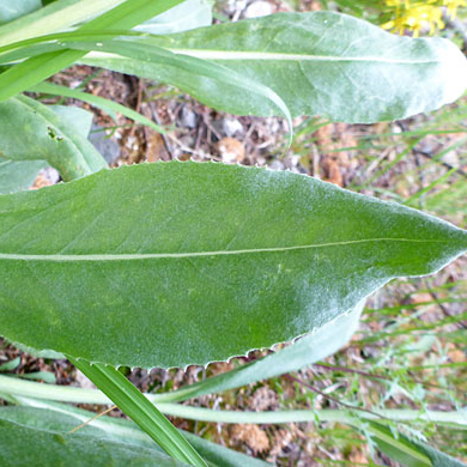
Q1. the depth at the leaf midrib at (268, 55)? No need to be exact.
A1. roughly 29 centimeters

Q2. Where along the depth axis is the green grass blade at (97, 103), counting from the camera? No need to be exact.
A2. roughly 27 centimeters

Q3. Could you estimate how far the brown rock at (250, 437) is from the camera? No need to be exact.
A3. roughly 35 centimeters

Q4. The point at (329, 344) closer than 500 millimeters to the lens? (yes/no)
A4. yes

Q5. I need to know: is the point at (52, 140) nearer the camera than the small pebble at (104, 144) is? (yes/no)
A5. yes

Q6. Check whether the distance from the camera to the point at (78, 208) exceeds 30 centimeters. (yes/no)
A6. no

